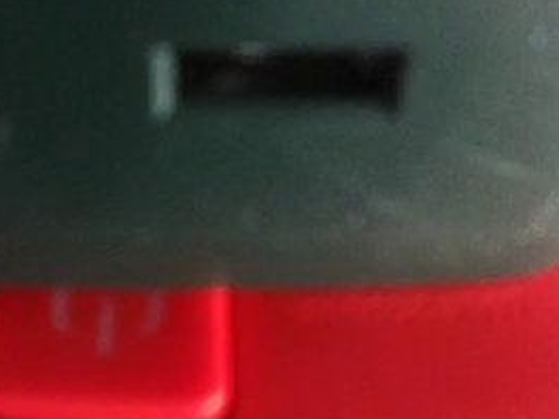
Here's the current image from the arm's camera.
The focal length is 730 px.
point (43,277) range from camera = 5.8 centimeters.
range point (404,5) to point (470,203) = 1.9 centimeters.
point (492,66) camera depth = 5.0 centimeters.
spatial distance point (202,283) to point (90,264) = 0.9 centimeters.
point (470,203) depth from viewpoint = 5.8 centimeters.
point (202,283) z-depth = 6.0 centimeters.
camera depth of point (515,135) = 5.4 centimeters.
